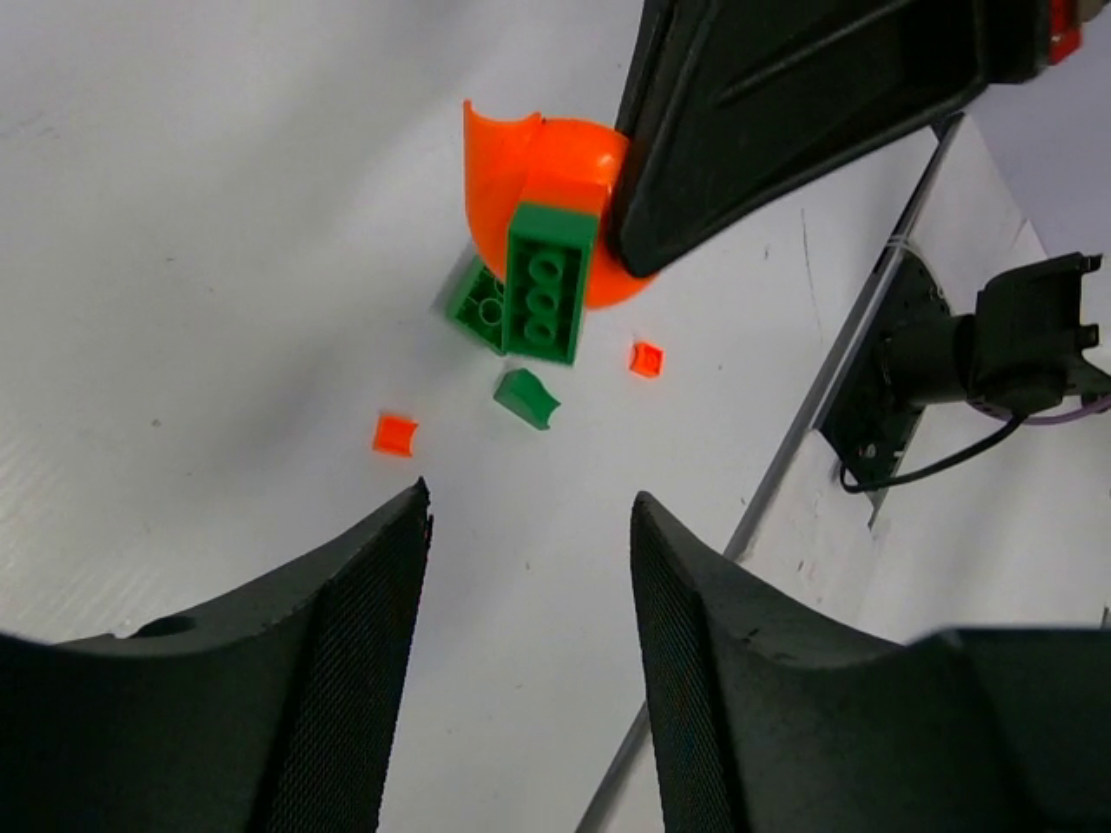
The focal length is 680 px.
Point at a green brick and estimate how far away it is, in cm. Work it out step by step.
Position in the image: (549, 238)
Endpoints: (508, 276), (583, 289)
Span in the image = √((583 − 508)² + (289 − 276)²) = 76 px
Physical span ≈ 1.5 cm
Depth = focal length × physical span ÷ span in the image = 680 × 1.5 ÷ 76 = 13.4 cm
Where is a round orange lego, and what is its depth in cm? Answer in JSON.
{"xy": [561, 163], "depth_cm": 13.1}
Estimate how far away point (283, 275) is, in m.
0.29
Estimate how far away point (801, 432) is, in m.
0.47
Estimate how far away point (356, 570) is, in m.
0.10
